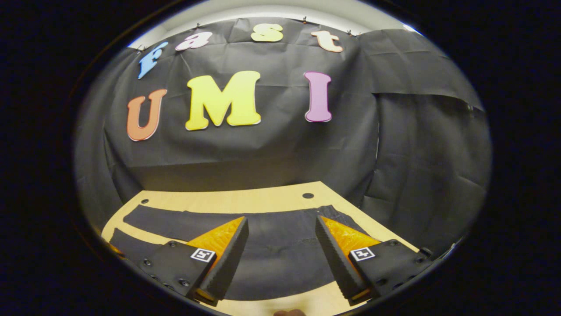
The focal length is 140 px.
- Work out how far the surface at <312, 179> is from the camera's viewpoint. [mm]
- It's about 801 millimeters away.
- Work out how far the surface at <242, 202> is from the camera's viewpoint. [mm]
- It's about 581 millimeters away.
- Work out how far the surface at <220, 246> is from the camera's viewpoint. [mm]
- It's about 77 millimeters away.
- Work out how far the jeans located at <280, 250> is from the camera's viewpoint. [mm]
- It's about 282 millimeters away.
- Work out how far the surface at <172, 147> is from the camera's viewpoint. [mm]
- It's about 531 millimeters away.
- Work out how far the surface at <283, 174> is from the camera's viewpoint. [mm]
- It's about 737 millimeters away.
